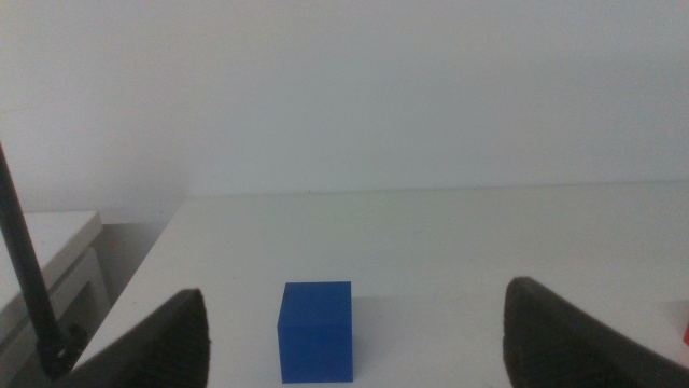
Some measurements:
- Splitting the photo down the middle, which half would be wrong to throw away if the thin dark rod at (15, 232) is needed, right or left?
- Left.
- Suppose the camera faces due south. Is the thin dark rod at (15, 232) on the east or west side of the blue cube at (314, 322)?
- East.
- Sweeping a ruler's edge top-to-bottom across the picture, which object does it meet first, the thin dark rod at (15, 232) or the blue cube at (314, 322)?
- The thin dark rod.
